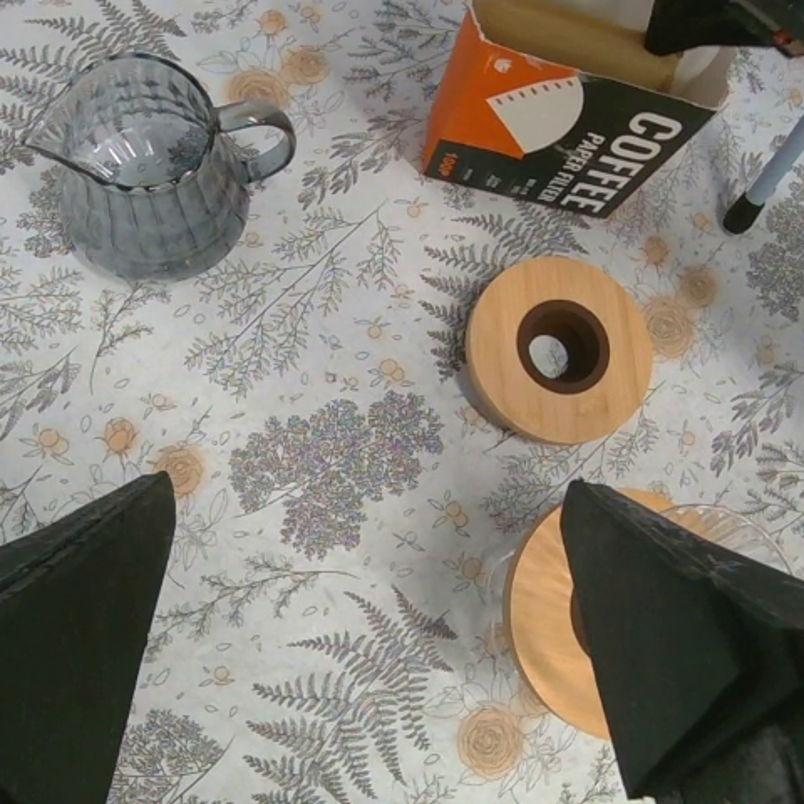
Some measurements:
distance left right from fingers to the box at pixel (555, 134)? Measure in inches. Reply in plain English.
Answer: Lining my fingers up with the box at pixel (555, 134) takes a sideways move of 4.1 inches right.
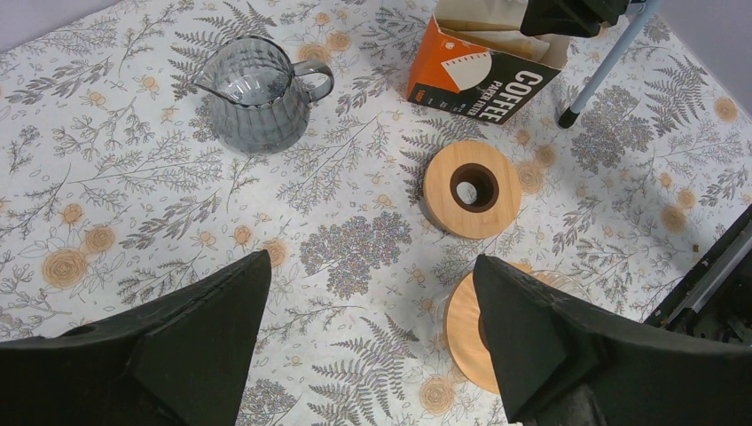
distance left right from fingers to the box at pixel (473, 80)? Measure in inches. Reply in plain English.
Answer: Lining my fingers up with the box at pixel (473, 80) takes a sideways move of 4.3 inches right.
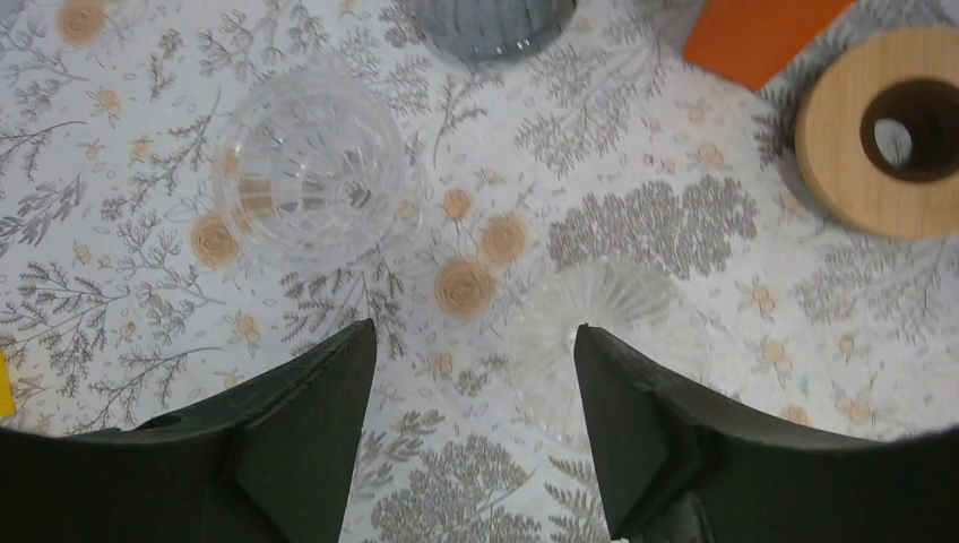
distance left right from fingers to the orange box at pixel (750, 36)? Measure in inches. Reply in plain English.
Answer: Lining my fingers up with the orange box at pixel (750, 36) takes a sideways move of 5.8 inches right.
